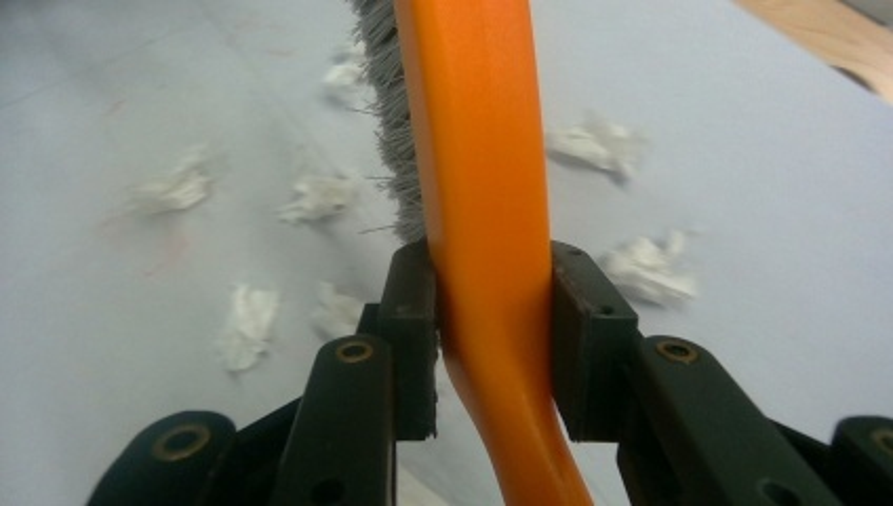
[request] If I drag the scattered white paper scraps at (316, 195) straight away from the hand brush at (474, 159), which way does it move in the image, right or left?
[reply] Left
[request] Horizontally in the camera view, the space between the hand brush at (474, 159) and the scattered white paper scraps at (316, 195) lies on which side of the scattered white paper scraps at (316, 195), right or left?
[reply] Right
